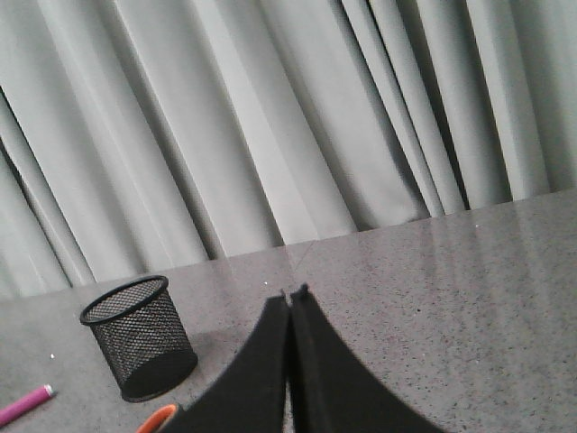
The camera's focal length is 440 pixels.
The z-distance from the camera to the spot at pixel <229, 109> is 74.0 centimeters.
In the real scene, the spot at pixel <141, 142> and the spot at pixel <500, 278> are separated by 60.4 centimeters, point to point.
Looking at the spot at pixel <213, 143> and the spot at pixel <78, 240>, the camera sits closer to the spot at pixel <213, 143>.
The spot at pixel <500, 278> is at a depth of 43.8 centimeters.
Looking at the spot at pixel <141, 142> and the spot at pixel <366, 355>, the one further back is the spot at pixel <141, 142>.
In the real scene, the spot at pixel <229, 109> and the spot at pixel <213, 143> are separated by 6.4 centimeters, point to point.
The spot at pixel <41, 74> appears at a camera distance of 78.7 centimeters.
